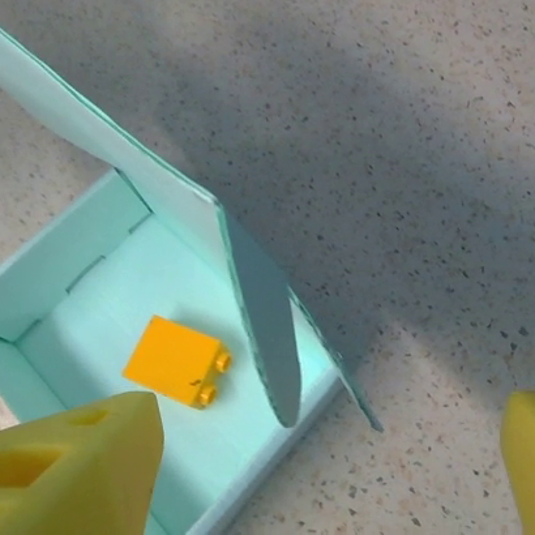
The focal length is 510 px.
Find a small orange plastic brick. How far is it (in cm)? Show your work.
Location: (178, 362)
Endpoints: (138, 344), (216, 377)
Span in the image = √((216 - 138)² + (377 - 344)²) = 85 px
Actual span ≈ 4.1 cm
Distance from the camera = focal length × actual span / span in the image = 510 × 4.1 / 85 = 24.6 cm
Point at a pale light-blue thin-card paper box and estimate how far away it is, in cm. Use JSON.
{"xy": [148, 244], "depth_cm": 28.2}
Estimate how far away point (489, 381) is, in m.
0.23
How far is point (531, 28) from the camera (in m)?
0.32
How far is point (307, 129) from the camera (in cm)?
30.6
